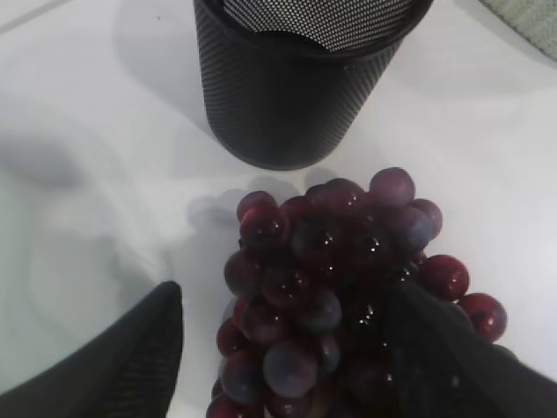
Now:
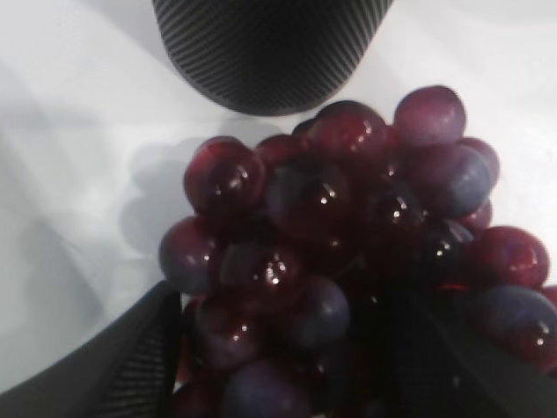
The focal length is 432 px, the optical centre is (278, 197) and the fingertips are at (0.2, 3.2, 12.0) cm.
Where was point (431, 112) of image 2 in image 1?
[392, 184]
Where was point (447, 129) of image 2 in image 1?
[402, 196]
